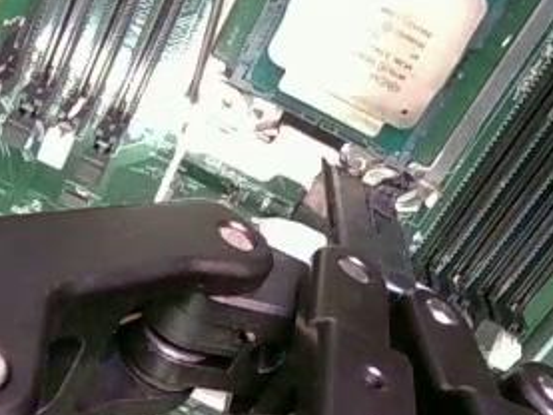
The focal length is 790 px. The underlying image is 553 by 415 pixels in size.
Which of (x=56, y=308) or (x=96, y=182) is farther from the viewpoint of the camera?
(x=96, y=182)

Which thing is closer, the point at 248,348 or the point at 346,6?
the point at 248,348

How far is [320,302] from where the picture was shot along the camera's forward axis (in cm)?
10.7

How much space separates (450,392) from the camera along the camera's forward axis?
10.2cm

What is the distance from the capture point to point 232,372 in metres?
0.113

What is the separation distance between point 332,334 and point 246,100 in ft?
0.382

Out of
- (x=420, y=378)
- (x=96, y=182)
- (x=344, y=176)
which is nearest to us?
(x=420, y=378)

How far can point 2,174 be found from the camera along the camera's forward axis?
0.222m

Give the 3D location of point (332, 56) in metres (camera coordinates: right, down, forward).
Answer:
(0.014, -0.037, 0.196)

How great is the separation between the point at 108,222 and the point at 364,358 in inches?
1.45

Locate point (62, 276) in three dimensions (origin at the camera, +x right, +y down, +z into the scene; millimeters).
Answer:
(-23, 8, 87)

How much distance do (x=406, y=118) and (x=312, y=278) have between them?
9.6cm

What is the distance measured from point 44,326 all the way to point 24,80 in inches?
5.33

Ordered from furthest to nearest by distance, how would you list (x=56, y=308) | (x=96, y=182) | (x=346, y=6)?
(x=96, y=182) → (x=346, y=6) → (x=56, y=308)

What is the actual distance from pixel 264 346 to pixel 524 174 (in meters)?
0.124

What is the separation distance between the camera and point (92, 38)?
20.1 centimetres

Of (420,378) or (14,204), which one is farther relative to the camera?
(14,204)

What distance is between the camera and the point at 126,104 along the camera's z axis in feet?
0.685

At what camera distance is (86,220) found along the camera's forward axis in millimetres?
100

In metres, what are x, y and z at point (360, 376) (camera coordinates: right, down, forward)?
(0.010, 0.020, 0.091)

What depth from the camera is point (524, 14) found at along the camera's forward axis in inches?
7.79

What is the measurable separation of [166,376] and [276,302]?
0.019 meters

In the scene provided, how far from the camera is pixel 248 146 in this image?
0.211 meters
